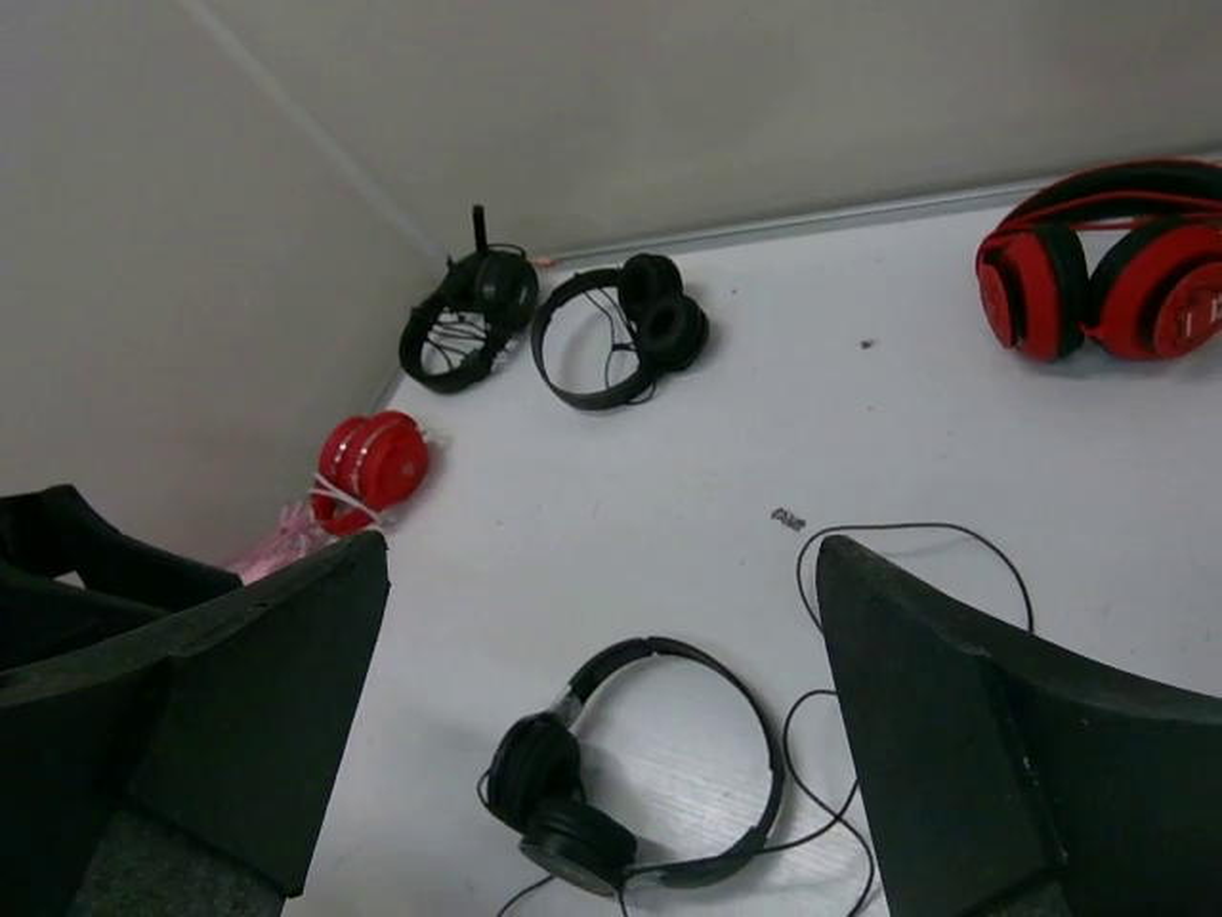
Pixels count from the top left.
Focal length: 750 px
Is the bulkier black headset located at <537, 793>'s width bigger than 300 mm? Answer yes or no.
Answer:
no
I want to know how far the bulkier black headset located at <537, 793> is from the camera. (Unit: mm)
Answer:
about 466 mm
